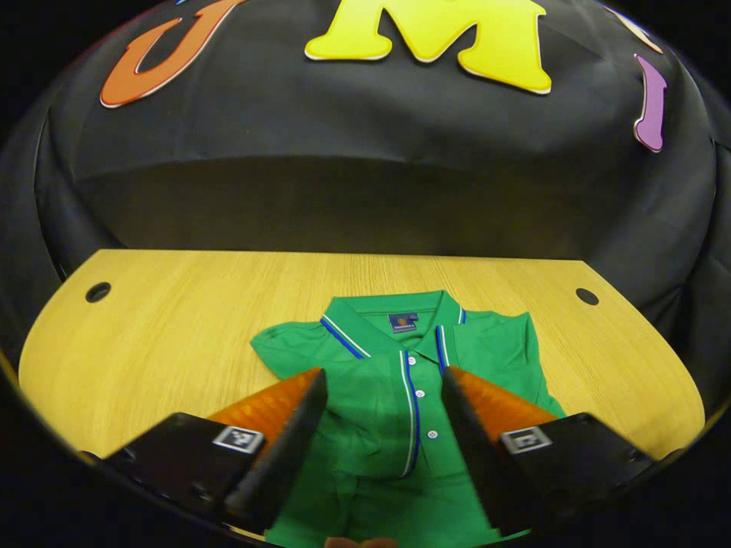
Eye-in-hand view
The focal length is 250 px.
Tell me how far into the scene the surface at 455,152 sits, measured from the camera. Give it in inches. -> about 9.8 inches
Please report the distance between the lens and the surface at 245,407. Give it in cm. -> about 9.2 centimetres
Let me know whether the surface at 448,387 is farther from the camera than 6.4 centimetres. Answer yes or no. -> yes
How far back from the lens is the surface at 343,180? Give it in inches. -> about 11.0 inches
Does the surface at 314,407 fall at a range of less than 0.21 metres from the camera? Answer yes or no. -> yes
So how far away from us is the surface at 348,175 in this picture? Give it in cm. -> about 27.5 centimetres
